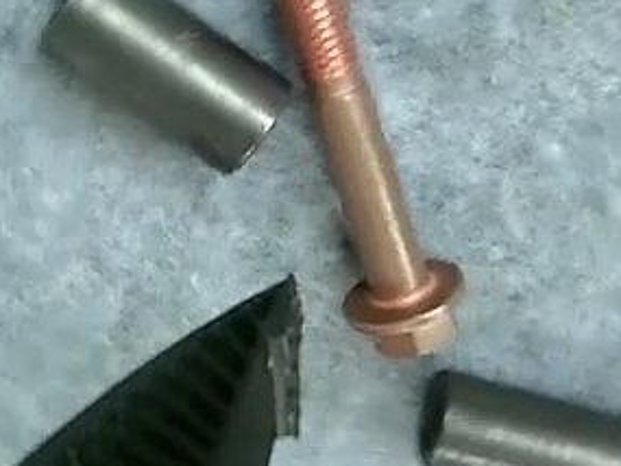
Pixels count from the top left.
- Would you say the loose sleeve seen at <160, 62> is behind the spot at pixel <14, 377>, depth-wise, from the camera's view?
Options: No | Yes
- No
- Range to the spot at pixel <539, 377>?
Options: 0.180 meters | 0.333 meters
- 0.180 meters
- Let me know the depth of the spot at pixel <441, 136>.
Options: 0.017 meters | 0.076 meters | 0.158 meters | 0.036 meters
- 0.158 meters
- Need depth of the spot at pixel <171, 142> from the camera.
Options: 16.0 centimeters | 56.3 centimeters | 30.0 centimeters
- 16.0 centimeters
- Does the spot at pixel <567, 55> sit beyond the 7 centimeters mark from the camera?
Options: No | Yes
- Yes
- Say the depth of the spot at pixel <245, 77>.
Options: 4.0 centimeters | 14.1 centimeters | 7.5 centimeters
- 14.1 centimeters
